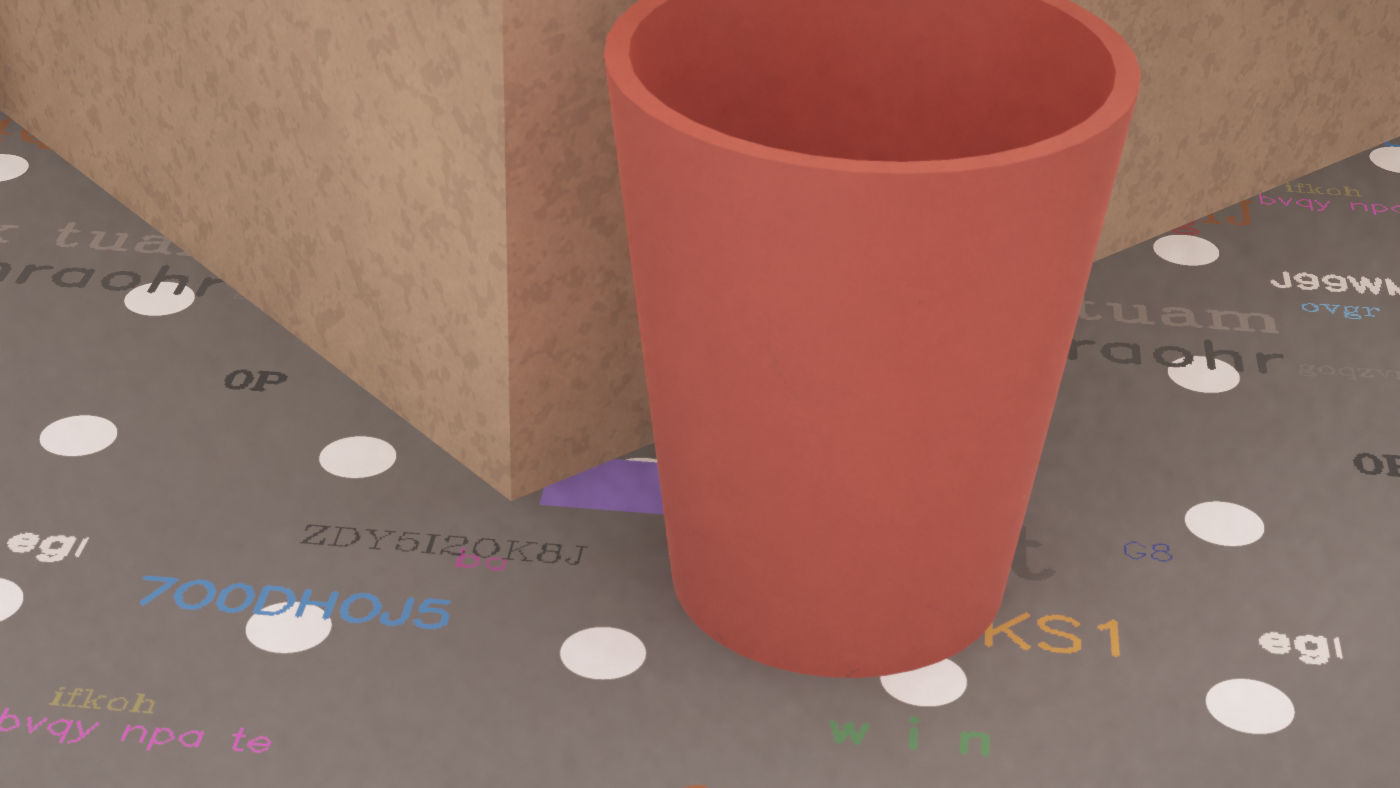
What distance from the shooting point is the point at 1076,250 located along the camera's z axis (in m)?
0.299

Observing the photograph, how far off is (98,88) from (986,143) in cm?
17.3

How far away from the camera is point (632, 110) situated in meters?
0.294

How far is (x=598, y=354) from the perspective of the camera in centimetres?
36.0

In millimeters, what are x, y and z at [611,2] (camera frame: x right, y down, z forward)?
(-12, -52, 333)

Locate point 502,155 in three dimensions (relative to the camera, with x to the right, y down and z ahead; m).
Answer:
(-0.026, -0.032, 0.333)

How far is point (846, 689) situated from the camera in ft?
1.067

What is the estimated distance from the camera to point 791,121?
33.9 cm

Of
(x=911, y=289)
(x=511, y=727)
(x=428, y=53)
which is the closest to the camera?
(x=911, y=289)

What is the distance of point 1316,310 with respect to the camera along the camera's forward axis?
1.364 feet

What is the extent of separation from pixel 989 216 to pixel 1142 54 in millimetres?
139

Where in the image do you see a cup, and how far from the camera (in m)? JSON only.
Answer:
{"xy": [858, 300], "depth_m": 0.289}

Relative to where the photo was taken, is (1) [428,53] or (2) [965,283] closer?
(2) [965,283]

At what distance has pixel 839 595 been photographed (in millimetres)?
318

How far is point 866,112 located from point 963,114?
0.53 inches

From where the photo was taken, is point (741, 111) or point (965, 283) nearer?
point (965, 283)

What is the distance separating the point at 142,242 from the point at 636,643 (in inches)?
5.53

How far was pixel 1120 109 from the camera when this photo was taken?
29.4 cm
